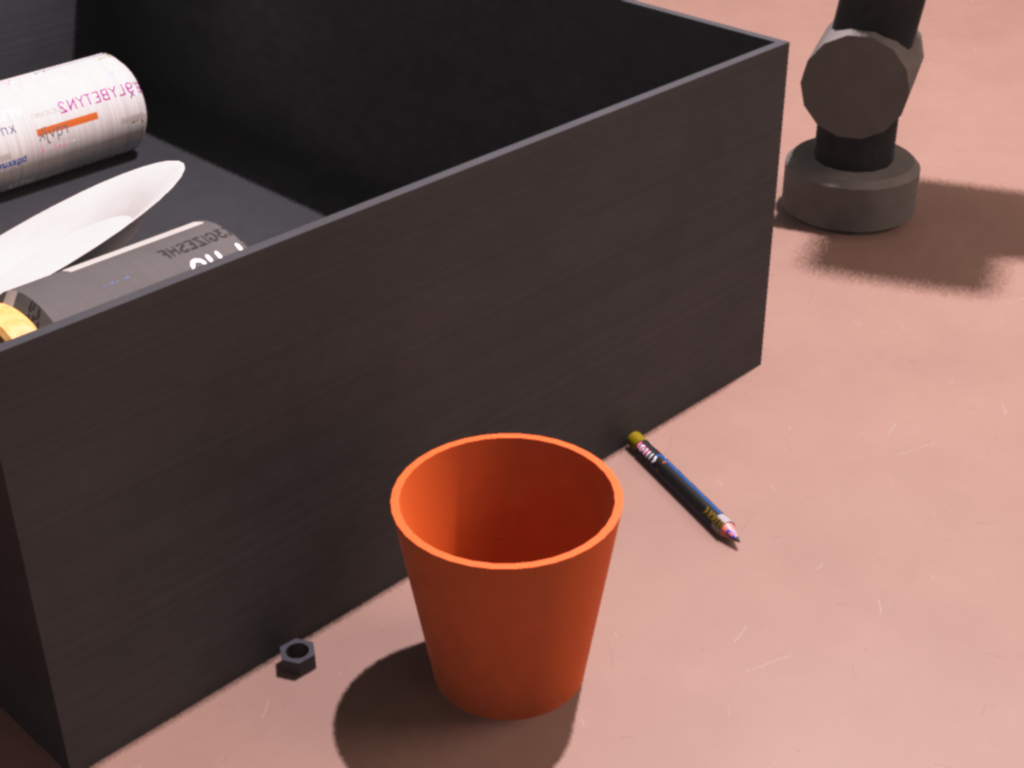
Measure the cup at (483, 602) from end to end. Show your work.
Actual span ≈ 10.4 cm
Edge pixels: (459, 707), (522, 434)
Span in pixels = √((522 - 459)² + (707 - 434)²) = 280 px
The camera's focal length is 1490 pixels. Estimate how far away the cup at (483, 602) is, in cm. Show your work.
Depth = focal length × actual span / span in pixels = 1490 × 10.4 / 280 = 55.3 cm
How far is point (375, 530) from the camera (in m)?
0.595
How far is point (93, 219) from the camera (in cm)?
84.7
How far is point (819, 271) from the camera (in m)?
0.856
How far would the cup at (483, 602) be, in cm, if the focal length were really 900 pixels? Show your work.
Depth = focal length × actual span / span in pixels = 900 × 10.4 / 280 = 33.4 cm
